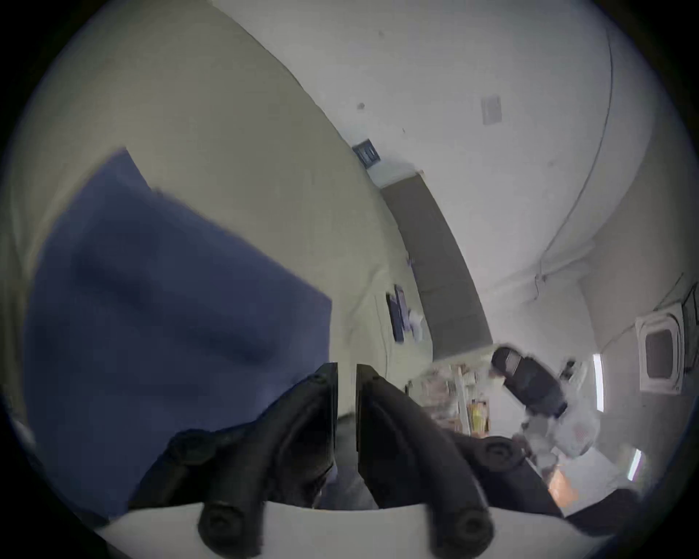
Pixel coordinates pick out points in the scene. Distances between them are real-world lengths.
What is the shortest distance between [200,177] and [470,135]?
1.550 m

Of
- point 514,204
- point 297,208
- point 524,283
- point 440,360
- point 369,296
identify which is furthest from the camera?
point 524,283

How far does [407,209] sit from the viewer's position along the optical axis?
3.768 feet

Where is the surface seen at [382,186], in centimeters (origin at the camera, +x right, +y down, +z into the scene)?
(22.7, -65.0, 132.6)

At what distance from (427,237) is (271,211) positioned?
37.64 inches

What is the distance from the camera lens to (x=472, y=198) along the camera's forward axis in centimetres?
156.8

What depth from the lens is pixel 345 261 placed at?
0.398 meters

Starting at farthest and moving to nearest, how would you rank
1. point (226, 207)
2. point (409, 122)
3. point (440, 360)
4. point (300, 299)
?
point (409, 122)
point (440, 360)
point (300, 299)
point (226, 207)

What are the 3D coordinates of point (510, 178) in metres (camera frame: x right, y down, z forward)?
(1.447, -0.921, 1.336)

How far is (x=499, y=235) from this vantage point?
2199 mm

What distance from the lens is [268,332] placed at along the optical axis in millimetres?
178

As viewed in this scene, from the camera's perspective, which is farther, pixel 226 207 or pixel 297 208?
pixel 297 208

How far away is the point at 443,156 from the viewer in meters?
1.175

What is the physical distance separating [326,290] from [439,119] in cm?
129.3

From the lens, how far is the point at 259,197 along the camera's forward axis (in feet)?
0.729

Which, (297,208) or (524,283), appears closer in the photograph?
(297,208)

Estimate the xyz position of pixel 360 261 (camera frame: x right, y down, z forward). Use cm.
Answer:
(2.5, -4.5, 48.3)

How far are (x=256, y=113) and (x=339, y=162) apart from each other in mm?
416

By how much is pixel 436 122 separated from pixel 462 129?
8.13 inches

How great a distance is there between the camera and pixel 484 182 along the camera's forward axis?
1394 millimetres

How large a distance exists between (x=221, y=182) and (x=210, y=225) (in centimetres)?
5.9

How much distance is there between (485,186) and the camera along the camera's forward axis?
143.9 centimetres

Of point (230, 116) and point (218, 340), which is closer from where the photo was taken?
point (218, 340)
